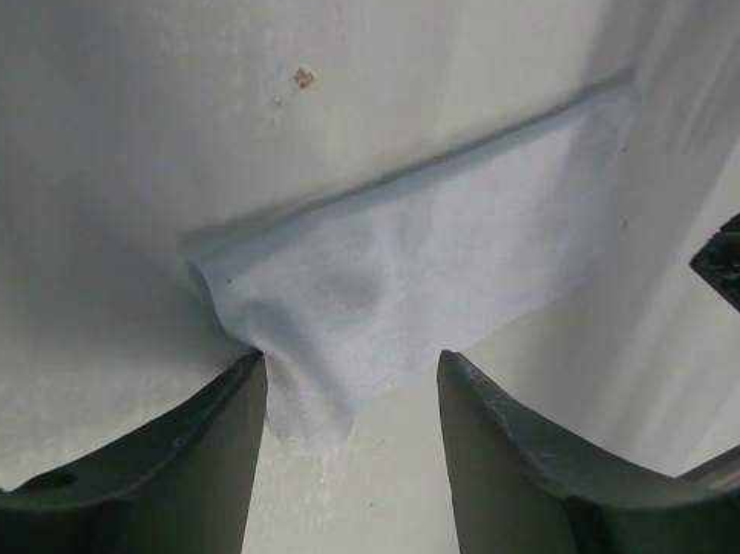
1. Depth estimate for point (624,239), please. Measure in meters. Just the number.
0.221
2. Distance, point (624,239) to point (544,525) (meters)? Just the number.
0.175
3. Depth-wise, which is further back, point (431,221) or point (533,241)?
point (533,241)
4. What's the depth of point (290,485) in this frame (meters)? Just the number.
0.183
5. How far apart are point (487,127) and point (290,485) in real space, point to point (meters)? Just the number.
0.120
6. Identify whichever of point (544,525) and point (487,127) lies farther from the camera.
point (487,127)
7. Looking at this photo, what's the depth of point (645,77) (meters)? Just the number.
0.181
